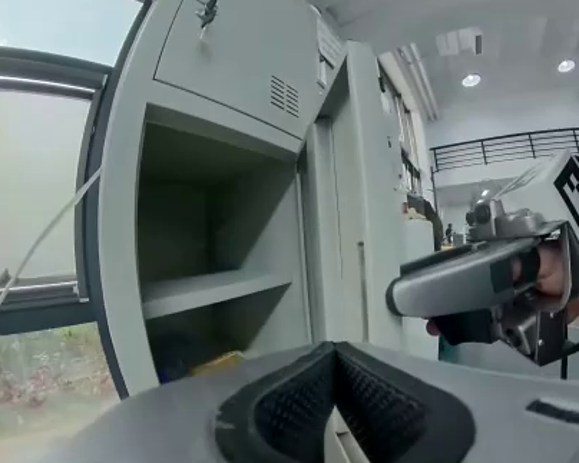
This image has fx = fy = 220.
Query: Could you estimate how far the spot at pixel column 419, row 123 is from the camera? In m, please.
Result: 5.0 m.
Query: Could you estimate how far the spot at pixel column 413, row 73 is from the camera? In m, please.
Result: 4.0 m.
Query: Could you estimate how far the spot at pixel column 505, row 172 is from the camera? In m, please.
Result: 4.0 m.
